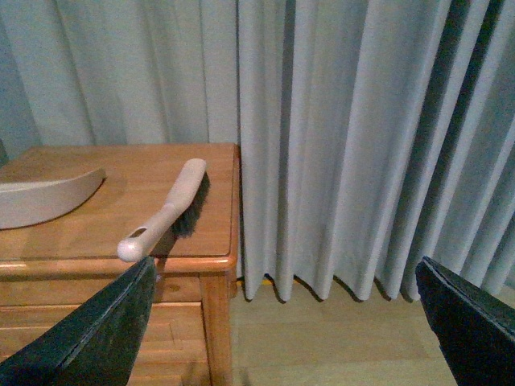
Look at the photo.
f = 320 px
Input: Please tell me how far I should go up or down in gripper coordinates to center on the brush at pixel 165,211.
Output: 139 millimetres down
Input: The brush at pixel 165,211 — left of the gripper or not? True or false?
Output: true
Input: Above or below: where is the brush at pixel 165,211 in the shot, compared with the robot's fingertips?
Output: above
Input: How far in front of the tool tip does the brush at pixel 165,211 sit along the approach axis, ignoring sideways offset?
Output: 251 millimetres
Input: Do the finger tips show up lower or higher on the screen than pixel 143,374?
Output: higher
